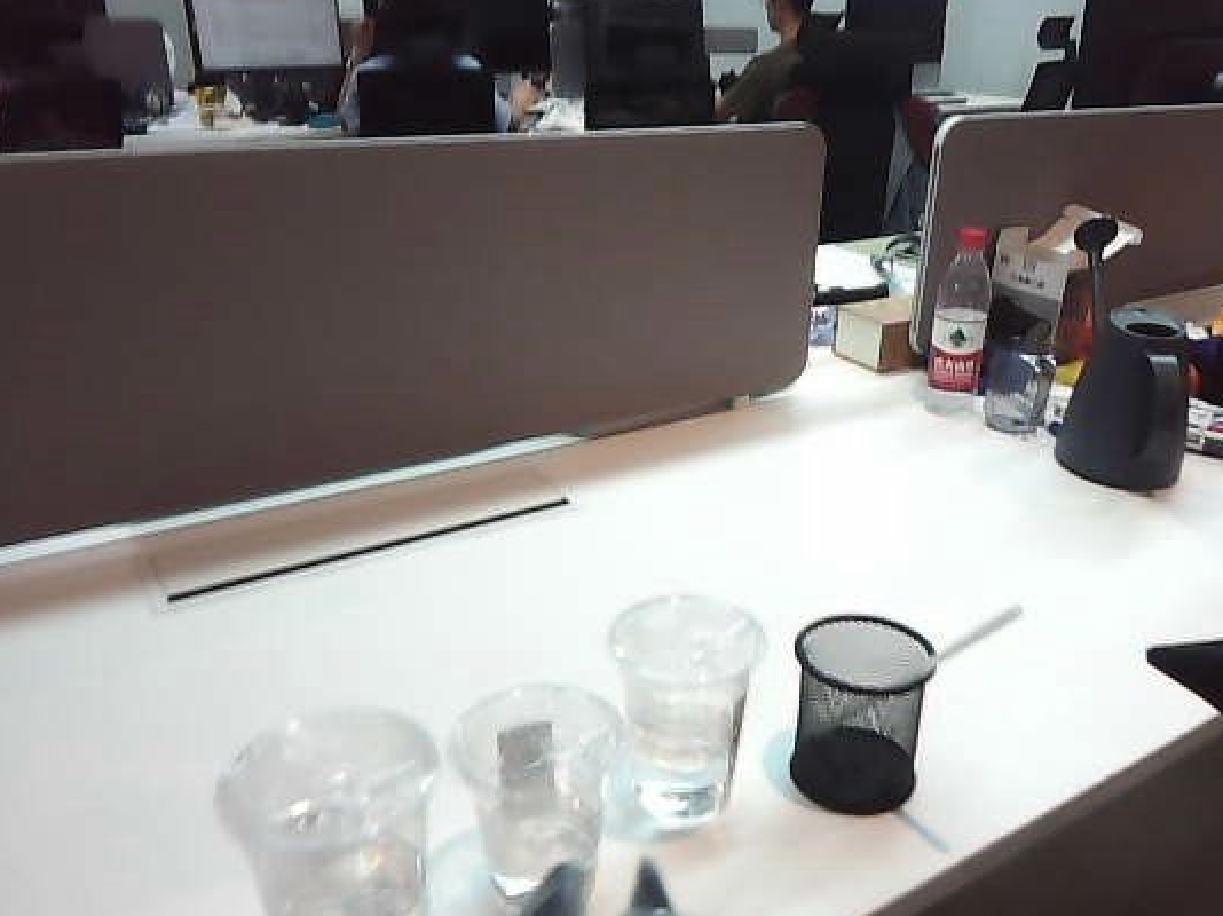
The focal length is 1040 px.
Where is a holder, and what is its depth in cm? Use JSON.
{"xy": [862, 708], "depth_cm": 64.4}
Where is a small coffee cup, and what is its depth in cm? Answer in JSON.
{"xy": [534, 784], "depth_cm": 53.4}
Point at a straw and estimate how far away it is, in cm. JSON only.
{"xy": [979, 630], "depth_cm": 79.4}
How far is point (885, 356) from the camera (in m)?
1.477
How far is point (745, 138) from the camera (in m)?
1.155
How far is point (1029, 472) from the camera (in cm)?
118.3
